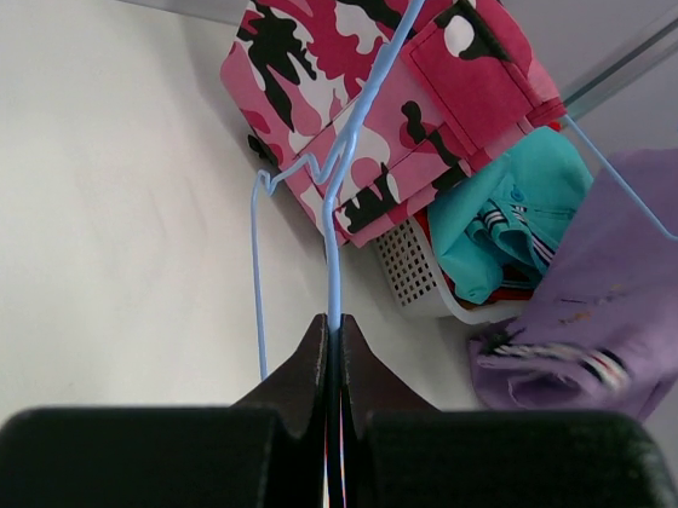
Prompt: Please verify whether the lens is less than 74 centimeters from the white basket at (414, 271).
A: No
B: Yes
Response: B

Prompt: Tell me the distance between the camera and pixel (625, 241).
A: 45.7 centimeters
B: 23.3 centimeters
Response: A

Prompt: please estimate depth for pixel (515, 169)
A: 58.3 centimeters
B: 16.2 centimeters
C: 30.7 centimeters
D: 8.5 centimeters
Response: A

Prompt: What's the depth of pixel (414, 358) in this frame?
A: 156.9 centimeters
B: 92.5 centimeters
C: 54.5 centimeters
Response: C

Prompt: Find the distance between pixel (168, 155) and the white basket at (414, 271).
A: 28.6 centimeters
B: 51.0 centimeters
C: 91.1 centimeters
Response: A

Prompt: Of pixel (168, 155) and pixel (624, 436), which one is farther from the camera?
A: pixel (168, 155)
B: pixel (624, 436)
Response: A

